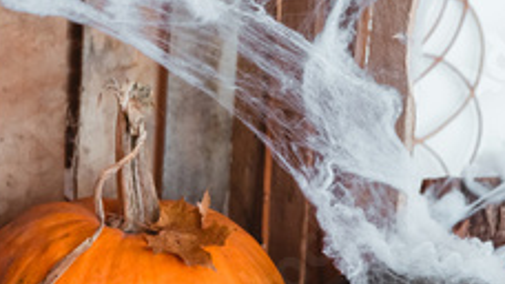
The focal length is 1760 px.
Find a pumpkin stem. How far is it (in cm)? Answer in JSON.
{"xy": [134, 158], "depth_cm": 157.2}
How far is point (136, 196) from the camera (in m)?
1.582
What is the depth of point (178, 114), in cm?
181.3
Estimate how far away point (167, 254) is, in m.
1.567
